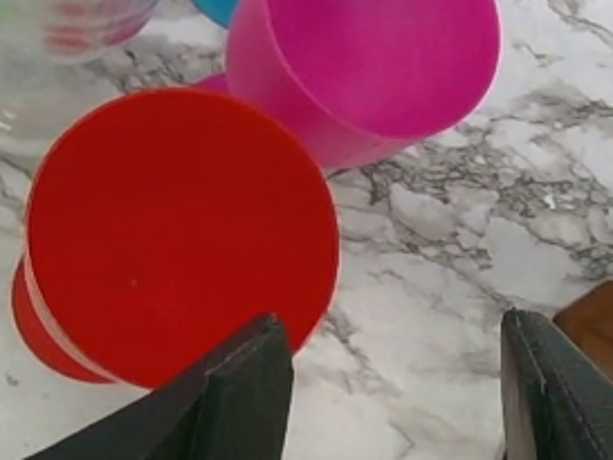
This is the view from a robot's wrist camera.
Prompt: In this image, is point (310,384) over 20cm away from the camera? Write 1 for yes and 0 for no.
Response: 1

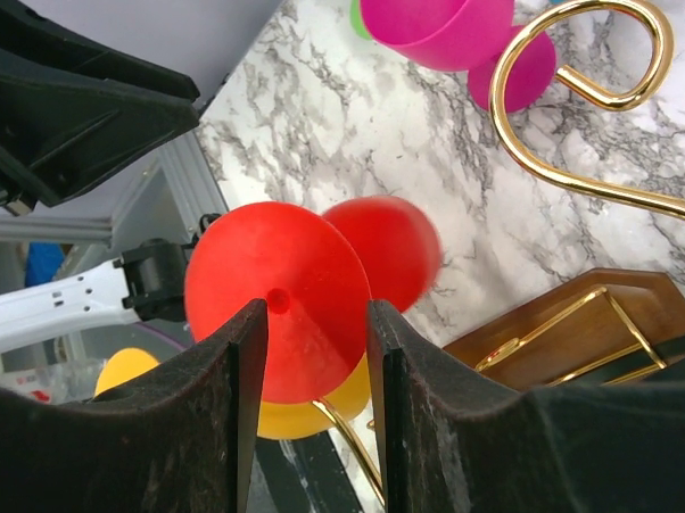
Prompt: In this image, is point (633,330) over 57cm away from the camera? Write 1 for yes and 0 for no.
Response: 0

